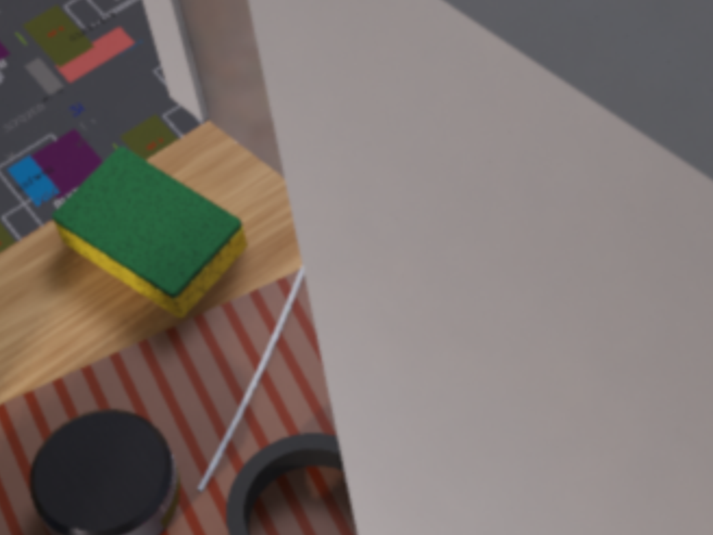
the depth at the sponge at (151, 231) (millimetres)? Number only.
1082

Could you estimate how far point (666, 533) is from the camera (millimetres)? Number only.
333

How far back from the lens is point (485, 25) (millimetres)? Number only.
252

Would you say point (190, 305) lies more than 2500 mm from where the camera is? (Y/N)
N

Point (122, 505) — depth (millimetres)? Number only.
973

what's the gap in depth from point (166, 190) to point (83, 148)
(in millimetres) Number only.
1236

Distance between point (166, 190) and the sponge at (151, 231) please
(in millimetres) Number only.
33

